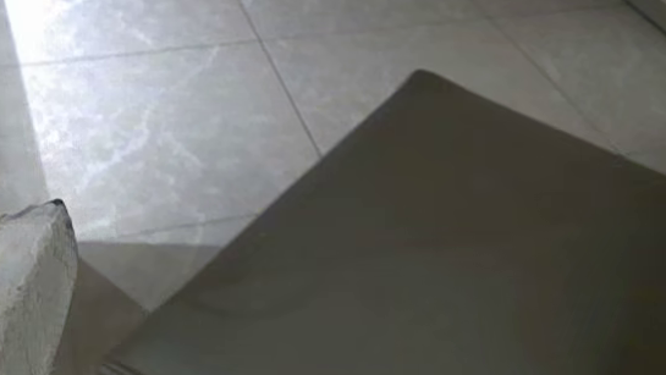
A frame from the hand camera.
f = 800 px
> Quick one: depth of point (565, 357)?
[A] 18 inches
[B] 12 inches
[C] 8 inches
A
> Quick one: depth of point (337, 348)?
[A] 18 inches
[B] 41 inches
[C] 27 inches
A
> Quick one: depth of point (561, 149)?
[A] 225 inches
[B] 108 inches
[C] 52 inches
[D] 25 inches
D
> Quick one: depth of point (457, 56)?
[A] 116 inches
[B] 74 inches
B
